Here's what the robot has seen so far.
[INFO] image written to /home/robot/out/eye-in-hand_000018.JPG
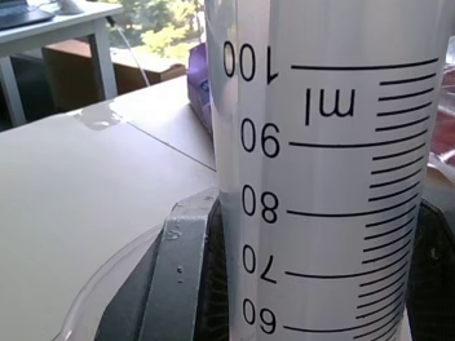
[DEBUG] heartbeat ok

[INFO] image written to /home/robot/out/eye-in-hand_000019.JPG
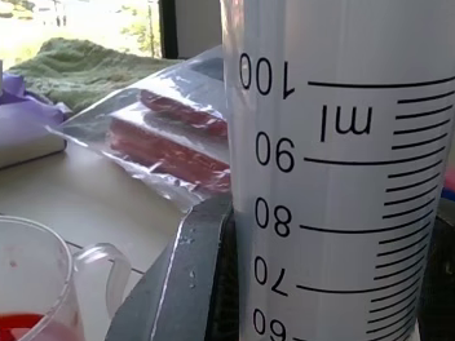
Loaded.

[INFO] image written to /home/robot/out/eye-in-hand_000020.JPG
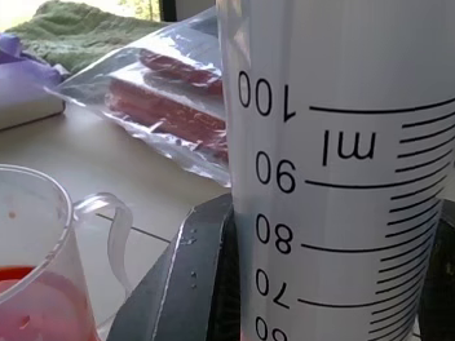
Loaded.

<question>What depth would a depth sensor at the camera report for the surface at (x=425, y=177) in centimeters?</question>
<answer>6.7</answer>
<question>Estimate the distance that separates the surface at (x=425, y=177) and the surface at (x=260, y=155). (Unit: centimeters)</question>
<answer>2.2</answer>
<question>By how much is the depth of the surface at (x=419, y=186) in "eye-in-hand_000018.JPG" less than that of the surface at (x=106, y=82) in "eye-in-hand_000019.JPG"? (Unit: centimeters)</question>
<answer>59.3</answer>
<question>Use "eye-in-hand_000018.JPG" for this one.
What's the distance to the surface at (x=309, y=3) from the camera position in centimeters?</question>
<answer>6.1</answer>
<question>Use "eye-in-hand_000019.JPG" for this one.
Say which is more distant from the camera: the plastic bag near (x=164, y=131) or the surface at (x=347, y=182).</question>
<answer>plastic bag near (x=164, y=131)</answer>
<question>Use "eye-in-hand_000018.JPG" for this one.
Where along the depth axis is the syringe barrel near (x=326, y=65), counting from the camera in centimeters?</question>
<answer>6.3</answer>
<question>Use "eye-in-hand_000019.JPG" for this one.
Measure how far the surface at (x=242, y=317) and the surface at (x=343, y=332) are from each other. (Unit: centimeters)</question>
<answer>1.7</answer>
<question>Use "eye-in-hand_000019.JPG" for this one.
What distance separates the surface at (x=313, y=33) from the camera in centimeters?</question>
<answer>6.1</answer>
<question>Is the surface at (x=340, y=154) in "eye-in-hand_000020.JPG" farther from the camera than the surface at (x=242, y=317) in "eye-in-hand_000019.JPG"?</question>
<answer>No.</answer>
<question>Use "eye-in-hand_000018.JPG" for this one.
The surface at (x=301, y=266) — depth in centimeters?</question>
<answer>7.4</answer>
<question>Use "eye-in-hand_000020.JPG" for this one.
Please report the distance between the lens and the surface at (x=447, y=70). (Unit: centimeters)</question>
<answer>6.1</answer>
